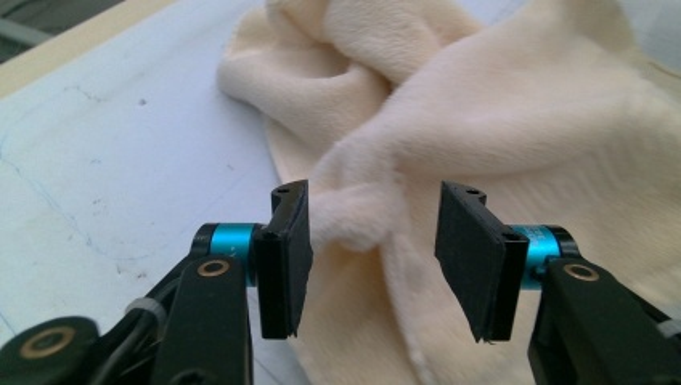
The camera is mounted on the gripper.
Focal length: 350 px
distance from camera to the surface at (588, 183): 18.4 centimetres
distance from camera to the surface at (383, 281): 18.7 centimetres
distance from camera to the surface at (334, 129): 21.9 centimetres
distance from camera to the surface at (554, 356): 6.7 centimetres
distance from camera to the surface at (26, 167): 23.9 centimetres
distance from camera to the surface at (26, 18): 140.3 centimetres
